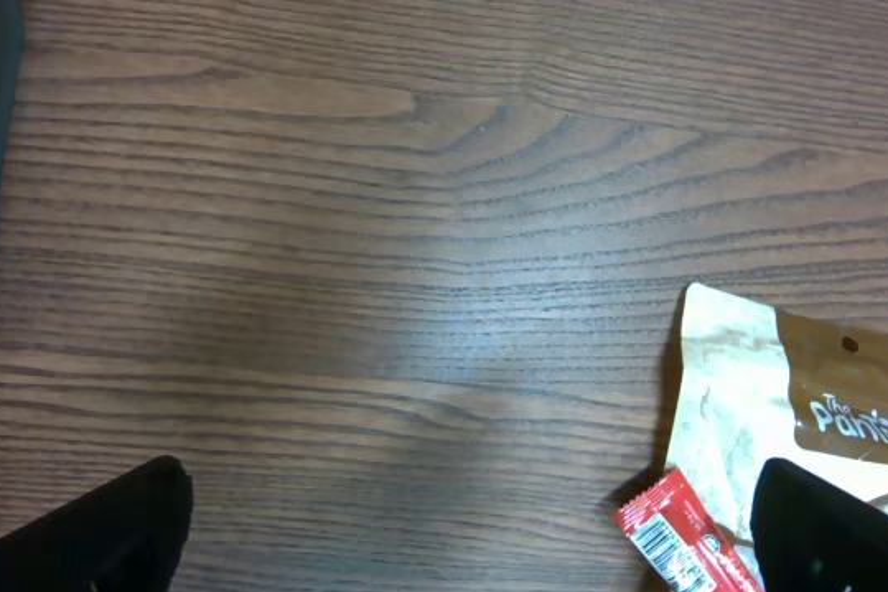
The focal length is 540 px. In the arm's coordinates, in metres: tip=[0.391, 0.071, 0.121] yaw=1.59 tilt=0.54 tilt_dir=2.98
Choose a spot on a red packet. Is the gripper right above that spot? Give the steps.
Red packet: at (666, 521)
Spot straight below the gripper: (430, 403)
Gap right in the image ≈ 0.093 m
Gap up in the image ≈ -0.046 m
Image right, in the arm's axes = (cos(yaw), sin(yaw)) = (cos(1.59), sin(1.59)) = (-0.019, 1.000)
Image up, in the arm's axes = (-sin(yaw), cos(yaw)) = (-1.000, -0.019)
Move = gap right × image right + gap up × image up = 0.093 × (-0.019, 1.000) + (-0.046) × (-1.000, -0.019) = (0.044, 0.094) m
Target = tip + move = (0.391, 0.071) + (0.044, 0.094) = (0.435, 0.165) m
Distance to move = √(0.044² + 0.094²) = 0.104 m
Lined up (within 0.02 m)? 0.104 ≥ 0.02, so no
